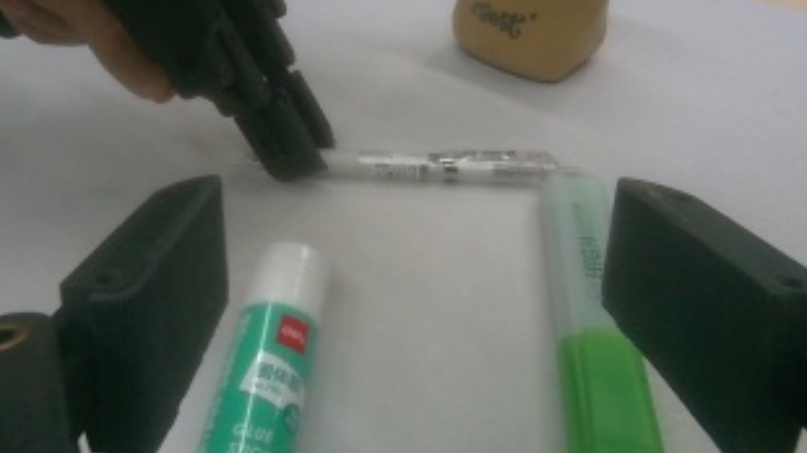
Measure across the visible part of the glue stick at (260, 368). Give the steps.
Actual span ≈ 2.3 cm
Edges: (232, 359), (309, 384)
Apparent span = √((309 − 232)² + (384 − 359)²) = 81 px
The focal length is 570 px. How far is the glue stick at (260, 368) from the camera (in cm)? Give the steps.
Distance from the camera = focal length × actual span / apparent span = 570 × 2.3 / 81 = 16.2 cm
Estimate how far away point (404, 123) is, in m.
0.286
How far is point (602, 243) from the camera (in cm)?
19.9
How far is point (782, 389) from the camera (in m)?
0.069
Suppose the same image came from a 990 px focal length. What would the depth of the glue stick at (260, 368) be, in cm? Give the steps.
Distance from the camera = focal length × actual span / apparent span = 990 × 2.3 / 81 = 28.1 cm
